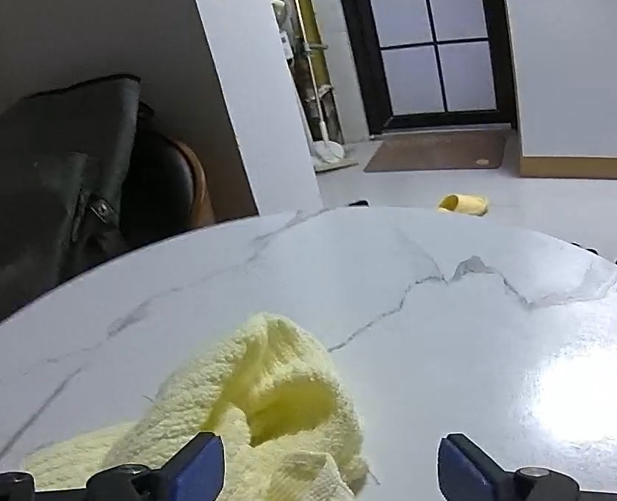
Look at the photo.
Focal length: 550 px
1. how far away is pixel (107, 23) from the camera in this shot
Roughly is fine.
Pixel (107, 23) sits about 0.8 m away.
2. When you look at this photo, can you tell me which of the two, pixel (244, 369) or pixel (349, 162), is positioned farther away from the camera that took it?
The farther one is pixel (349, 162).
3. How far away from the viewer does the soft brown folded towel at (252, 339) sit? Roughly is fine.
I don't see any soft brown folded towel in this image.
